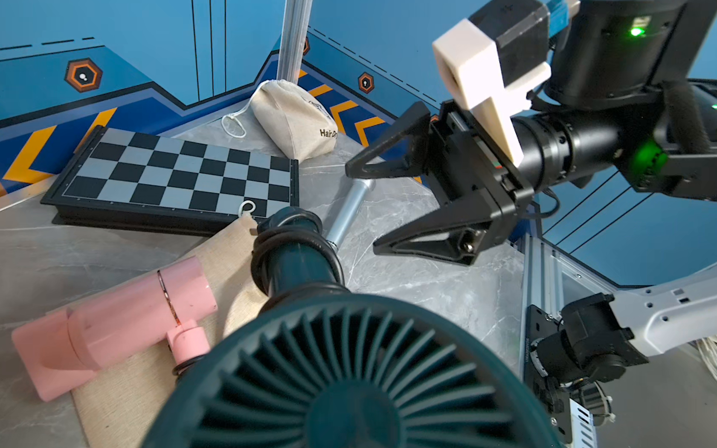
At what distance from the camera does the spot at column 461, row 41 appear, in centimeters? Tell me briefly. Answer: Close to 14.2 cm.
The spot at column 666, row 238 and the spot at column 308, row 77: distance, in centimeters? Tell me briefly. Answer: Looks like 87.3 cm.
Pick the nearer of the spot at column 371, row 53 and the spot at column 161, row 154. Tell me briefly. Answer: The spot at column 161, row 154 is nearer the lens.
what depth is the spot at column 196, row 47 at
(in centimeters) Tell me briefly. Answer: Looks like 51.8 cm.
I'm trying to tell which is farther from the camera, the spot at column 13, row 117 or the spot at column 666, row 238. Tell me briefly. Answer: The spot at column 666, row 238, it's more distant.
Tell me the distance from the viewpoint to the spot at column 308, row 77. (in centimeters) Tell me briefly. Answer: Looks like 76.8 cm.
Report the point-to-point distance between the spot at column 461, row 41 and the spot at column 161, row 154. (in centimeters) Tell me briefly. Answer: approx 47.0 cm
